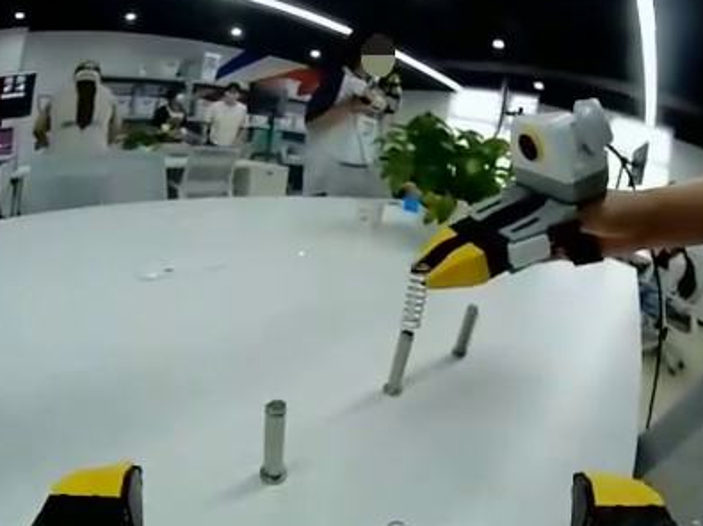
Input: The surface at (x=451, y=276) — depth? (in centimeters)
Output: 26.3 cm
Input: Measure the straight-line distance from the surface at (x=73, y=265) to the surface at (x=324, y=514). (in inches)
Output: 20.3 in
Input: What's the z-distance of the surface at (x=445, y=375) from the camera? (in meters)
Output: 0.348 m
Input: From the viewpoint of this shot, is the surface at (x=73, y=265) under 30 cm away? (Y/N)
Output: N
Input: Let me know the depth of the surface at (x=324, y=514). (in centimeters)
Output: 17.9 cm
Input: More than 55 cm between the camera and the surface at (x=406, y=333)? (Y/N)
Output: N
